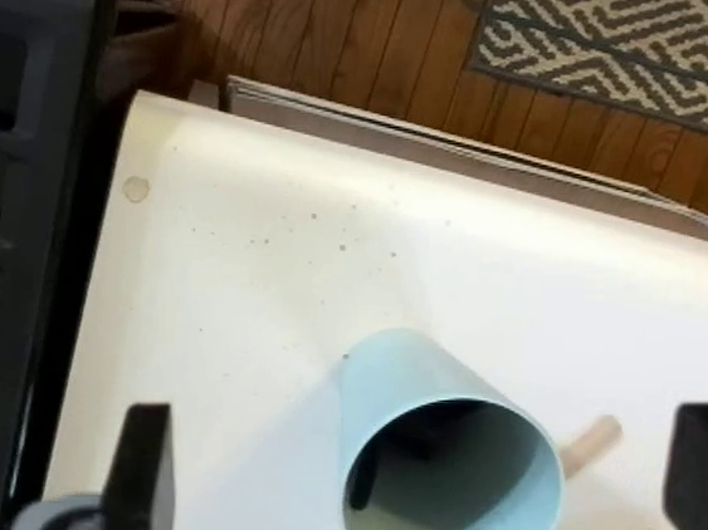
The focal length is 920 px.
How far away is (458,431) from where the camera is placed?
45.8 cm

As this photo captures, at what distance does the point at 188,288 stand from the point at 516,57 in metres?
1.060

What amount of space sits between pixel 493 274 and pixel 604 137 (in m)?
1.059

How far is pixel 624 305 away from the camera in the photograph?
19.21 inches

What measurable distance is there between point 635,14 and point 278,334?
3.702ft

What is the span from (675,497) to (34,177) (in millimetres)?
317

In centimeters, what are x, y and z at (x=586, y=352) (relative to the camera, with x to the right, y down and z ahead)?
(11.9, 4.6, 49.2)

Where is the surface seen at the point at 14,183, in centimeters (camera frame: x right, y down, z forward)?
(-15.1, -3.6, 40.0)

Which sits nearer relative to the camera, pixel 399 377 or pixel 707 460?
pixel 707 460

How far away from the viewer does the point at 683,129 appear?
1488mm

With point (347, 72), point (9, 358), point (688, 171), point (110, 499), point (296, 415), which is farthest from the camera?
point (688, 171)

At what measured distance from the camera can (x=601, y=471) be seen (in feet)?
1.678

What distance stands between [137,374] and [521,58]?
3.541ft

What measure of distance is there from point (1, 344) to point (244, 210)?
0.134 m

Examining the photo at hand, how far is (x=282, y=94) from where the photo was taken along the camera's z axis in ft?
4.079

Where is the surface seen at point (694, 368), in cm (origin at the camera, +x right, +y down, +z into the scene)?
(17.5, 5.5, 50.1)

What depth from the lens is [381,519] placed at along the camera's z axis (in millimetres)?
402

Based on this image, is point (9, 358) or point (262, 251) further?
point (262, 251)

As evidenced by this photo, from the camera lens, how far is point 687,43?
4.764ft

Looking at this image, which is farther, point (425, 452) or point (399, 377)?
point (425, 452)

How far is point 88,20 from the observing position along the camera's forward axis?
1.272 feet

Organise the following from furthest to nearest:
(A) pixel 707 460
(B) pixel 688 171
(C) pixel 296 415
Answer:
(B) pixel 688 171 → (C) pixel 296 415 → (A) pixel 707 460

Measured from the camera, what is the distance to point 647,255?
48.4 cm
